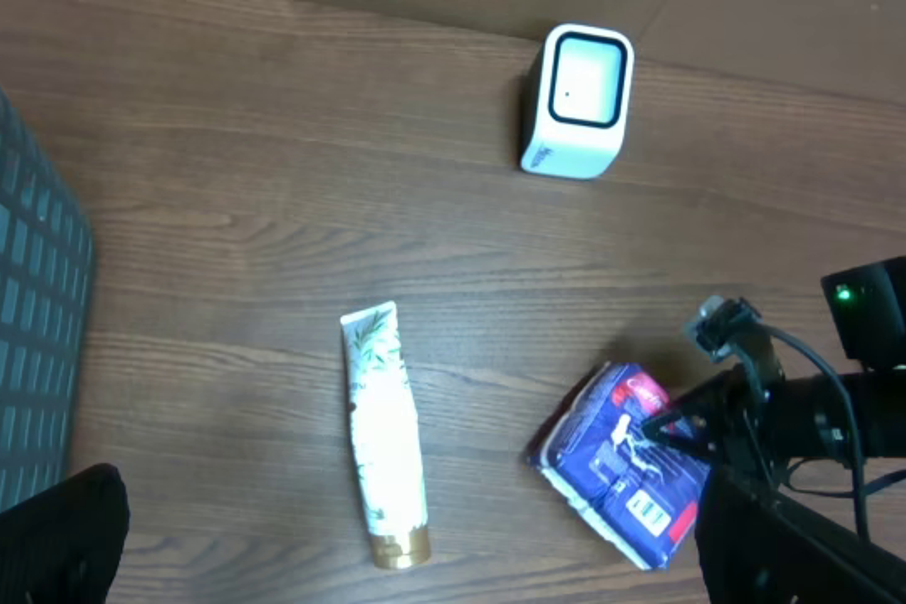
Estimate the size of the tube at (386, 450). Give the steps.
True size ≈ 20.9 cm
Opposite edges: (372, 309), (398, 568)
Size in pixels = √((398 - 372)² + (568 - 309)²) = 260 px
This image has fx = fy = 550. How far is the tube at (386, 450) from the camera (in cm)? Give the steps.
Distance = focal length · true size / size in pixels = 550 · 20.9 / 260 = 44.2 cm
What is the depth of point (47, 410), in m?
0.39
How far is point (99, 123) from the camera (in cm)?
51.1
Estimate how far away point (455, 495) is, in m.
0.48
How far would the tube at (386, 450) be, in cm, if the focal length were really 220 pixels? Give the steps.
Distance = focal length · true size / size in pixels = 220 · 20.9 / 260 = 17.7 cm
